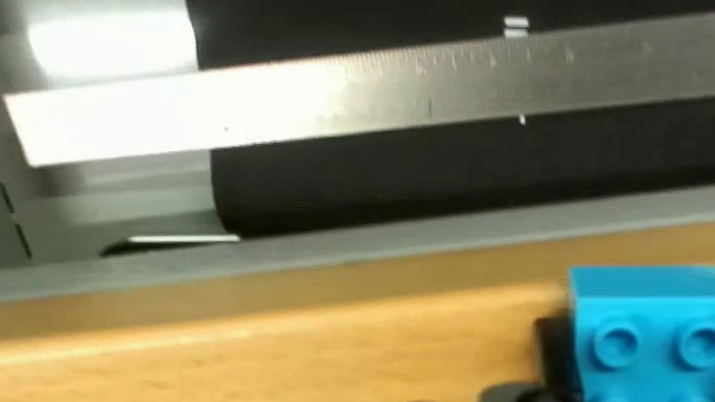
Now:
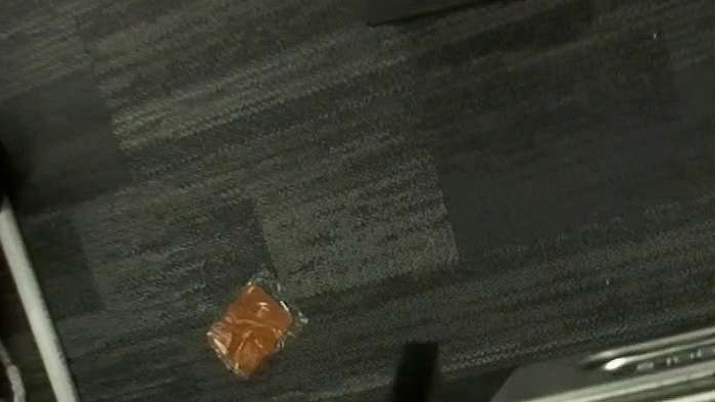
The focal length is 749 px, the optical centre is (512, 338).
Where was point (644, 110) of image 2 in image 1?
out of view
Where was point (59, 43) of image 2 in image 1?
out of view
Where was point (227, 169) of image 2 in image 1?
out of view
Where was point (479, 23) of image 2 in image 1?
out of view
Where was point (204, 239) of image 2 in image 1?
out of view
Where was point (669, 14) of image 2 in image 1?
out of view
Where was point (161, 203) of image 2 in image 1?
out of view
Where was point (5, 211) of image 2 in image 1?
out of view
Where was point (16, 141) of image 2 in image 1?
out of view
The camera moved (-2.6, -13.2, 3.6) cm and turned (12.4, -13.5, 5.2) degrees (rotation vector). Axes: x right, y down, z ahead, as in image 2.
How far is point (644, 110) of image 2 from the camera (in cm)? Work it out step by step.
Same point in image 1: out of view, so can't triangulate
Estimated depth ≈ 111.5 cm
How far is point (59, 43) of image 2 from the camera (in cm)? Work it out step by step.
Same point in image 1: out of view, so can't triangulate
Estimated depth ≈ 129.6 cm
